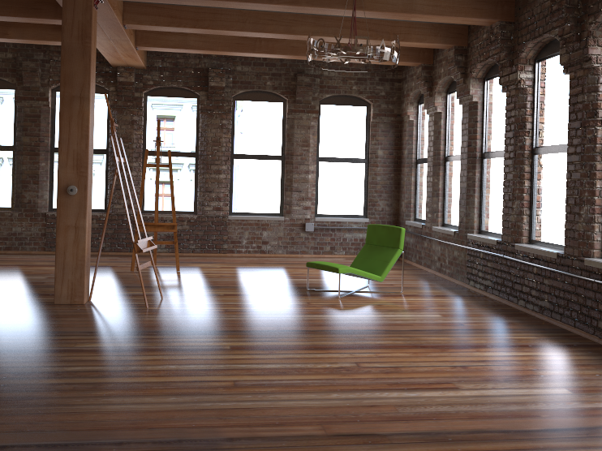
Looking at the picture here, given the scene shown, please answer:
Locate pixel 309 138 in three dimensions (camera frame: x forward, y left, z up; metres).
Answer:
(12.37, -0.15, 1.51)

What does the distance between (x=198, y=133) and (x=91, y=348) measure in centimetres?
722

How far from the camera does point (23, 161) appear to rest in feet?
38.7

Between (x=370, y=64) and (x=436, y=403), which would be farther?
(x=370, y=64)

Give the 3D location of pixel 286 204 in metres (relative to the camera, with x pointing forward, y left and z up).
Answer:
(12.44, 0.24, 0.37)

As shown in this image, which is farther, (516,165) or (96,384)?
(516,165)

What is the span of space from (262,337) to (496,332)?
2078 millimetres

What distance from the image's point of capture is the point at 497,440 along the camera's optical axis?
12.1 feet

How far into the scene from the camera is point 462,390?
179 inches

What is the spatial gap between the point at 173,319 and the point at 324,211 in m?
6.30

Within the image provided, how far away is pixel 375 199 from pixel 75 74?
21.5 ft

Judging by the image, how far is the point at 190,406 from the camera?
414cm

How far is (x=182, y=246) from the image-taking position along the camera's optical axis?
40.1ft

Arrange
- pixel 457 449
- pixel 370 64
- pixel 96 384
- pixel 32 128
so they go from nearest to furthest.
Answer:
pixel 457 449 < pixel 96 384 < pixel 370 64 < pixel 32 128

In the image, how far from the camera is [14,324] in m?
6.31

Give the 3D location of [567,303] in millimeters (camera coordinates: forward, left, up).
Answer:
(6610, -2470, -726)

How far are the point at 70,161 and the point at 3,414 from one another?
3.73 metres

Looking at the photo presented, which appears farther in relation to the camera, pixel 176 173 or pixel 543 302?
pixel 176 173

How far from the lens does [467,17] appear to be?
301 inches

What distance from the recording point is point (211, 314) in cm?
696

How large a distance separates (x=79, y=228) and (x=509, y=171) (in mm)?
4620

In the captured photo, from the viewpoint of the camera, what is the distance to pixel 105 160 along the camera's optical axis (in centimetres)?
1211

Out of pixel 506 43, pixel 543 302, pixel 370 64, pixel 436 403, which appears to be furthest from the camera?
pixel 506 43
